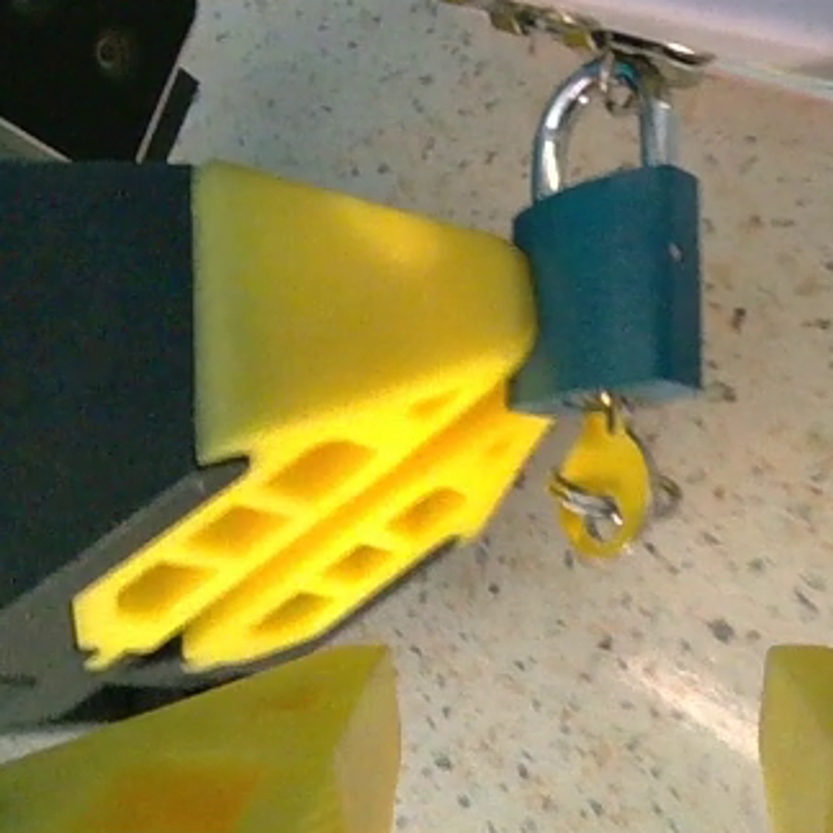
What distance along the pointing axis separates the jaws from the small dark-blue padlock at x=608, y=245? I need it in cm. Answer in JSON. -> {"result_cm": 3}
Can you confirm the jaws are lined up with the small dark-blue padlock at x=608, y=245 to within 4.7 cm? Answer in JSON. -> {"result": true}
